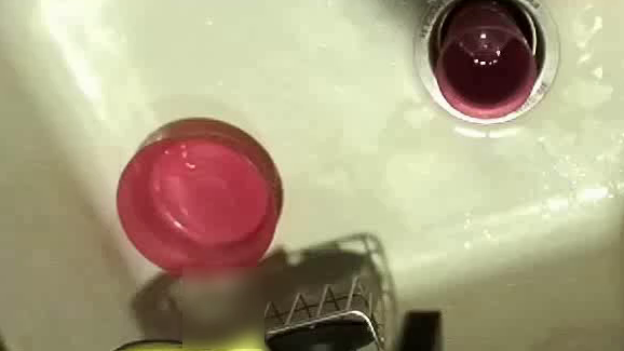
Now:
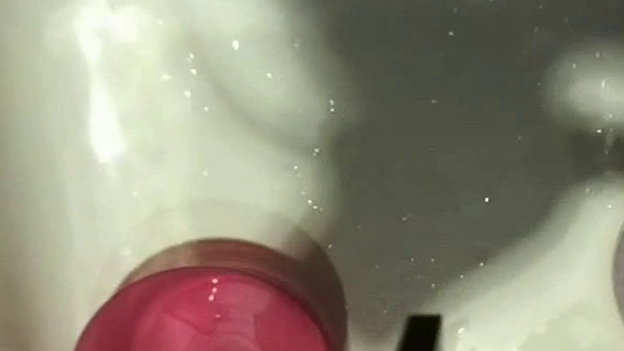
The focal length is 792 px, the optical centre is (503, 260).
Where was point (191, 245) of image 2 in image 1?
[162, 128]
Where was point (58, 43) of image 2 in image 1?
[41, 30]
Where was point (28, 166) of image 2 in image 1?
[53, 108]
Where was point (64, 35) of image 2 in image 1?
[42, 24]
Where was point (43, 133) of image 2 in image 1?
[54, 86]
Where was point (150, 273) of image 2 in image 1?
[145, 152]
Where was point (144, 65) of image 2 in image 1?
[93, 28]
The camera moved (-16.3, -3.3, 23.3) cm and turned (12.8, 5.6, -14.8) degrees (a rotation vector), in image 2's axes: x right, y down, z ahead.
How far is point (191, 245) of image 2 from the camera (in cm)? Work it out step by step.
Match in image 1: (162, 128)
Lens distortion: small
Corrected for the turn = (162, 128) rotated by (-12.8, -5.6, 14.8) degrees = (100, 208)
Parallax in x = 100 - 191 = -91 px
Pixels from centre = 100 - 503 = -403 px
Depth = (focal length * move right - pixels from centre * move ahead) / parallax = (792 * (-16.3) - (-403) * 23.3) / (-91) = (-12909.6 - (-9389.9)) / (-91) = -3519.7 / (-91) = 38.7 cm
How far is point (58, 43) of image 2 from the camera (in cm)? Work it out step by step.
Match in image 1: (41, 30)
Lens distortion: small
Corrected for the turn = (41, 30) rotated by (-12.8, -5.6, 14.8) degrees = (15, 85)
Parallax in x = 15 - 58 = -43 px
Pixels from centre = 15 - 503 = -488 px
Depth = (focal length * move right - pixels from centre * move ahead) / parallax = (792 * (-16.3) - (-488) * 23.3) / (-43) = (-12909.6 - (-11370.4)) / (-43) = -1539.2 / (-43) = 35.8 cm
